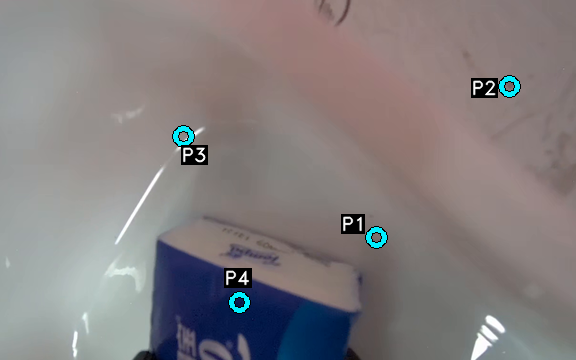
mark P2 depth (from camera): 83 mm.
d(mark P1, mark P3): 66 mm.
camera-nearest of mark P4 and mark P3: Mark P4.
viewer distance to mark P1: 93 mm.
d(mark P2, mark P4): 78 mm.
